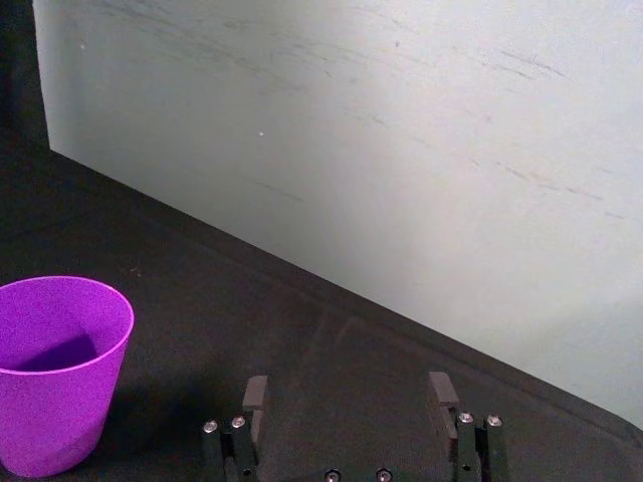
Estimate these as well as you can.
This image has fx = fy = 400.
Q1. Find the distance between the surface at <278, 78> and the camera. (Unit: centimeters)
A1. It's roughly 66.0 cm from the lens.

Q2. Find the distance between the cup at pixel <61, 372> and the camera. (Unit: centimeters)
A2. It's roughly 14.9 cm from the lens.

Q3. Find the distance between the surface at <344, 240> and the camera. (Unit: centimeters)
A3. It's roughly 72.7 cm from the lens.

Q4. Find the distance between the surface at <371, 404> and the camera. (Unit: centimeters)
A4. It's roughly 29.7 cm from the lens.

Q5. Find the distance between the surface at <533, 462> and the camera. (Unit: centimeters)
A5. It's roughly 29.9 cm from the lens.

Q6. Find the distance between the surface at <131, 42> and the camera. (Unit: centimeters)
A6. It's roughly 72.4 cm from the lens.

